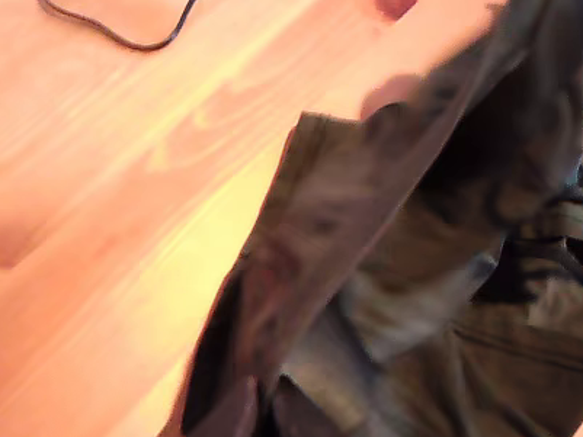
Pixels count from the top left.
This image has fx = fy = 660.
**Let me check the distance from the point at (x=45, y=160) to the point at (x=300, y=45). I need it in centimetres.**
approximately 15.9 centimeters

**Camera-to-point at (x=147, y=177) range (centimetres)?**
approximately 34.1 centimeters

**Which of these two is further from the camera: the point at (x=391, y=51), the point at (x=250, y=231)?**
the point at (x=391, y=51)

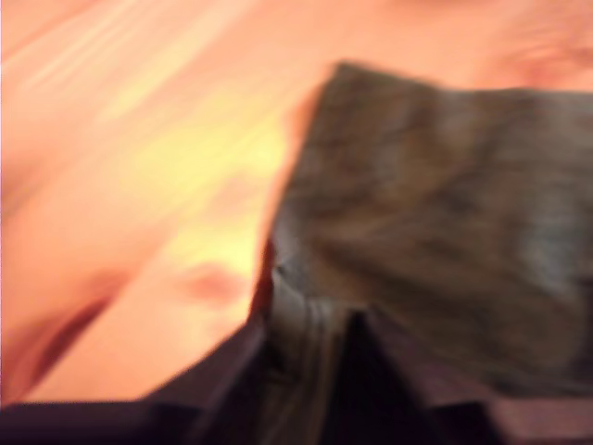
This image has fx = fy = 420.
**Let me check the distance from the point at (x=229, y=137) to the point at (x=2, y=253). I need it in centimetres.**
approximately 8.6 centimeters

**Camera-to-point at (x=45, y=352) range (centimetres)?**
approximately 12.7 centimeters

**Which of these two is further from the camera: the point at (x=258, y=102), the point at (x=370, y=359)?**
the point at (x=258, y=102)

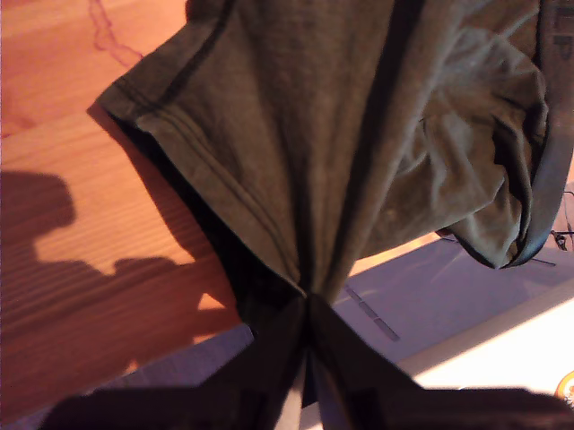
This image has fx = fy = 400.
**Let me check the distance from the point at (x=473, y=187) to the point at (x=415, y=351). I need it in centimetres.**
approximately 11.3 centimeters

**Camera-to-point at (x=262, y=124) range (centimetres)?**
approximately 16.1 centimeters

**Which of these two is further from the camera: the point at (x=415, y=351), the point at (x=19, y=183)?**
the point at (x=415, y=351)

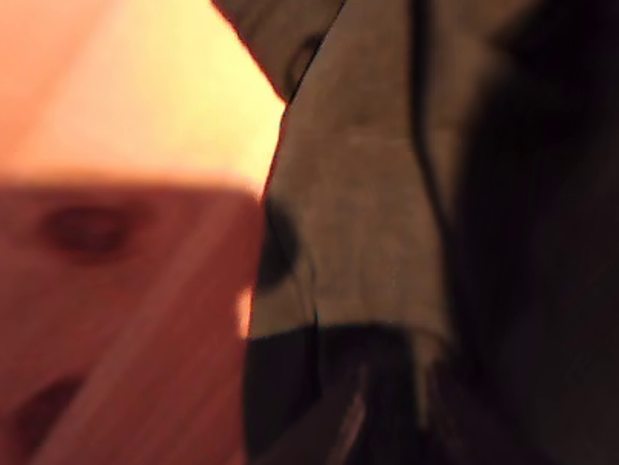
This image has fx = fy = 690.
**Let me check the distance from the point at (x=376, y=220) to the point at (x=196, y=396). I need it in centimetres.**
approximately 7.6 centimeters

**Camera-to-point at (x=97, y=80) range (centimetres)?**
approximately 18.7 centimeters

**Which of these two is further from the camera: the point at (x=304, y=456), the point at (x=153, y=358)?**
the point at (x=153, y=358)

